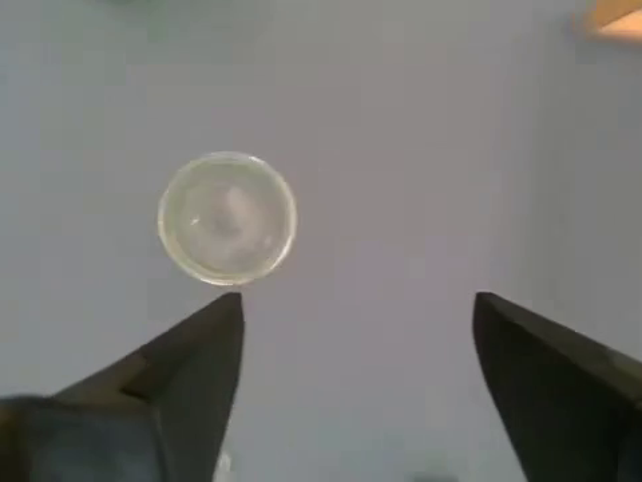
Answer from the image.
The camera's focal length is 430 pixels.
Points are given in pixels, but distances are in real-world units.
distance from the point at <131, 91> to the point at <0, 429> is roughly 0.28 m
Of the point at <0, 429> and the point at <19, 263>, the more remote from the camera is the point at <19, 263>.
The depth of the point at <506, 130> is 0.33 m.
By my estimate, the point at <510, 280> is 0.34 m from the camera.
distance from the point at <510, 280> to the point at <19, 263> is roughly 0.34 m
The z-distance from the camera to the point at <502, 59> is 0.33 m.
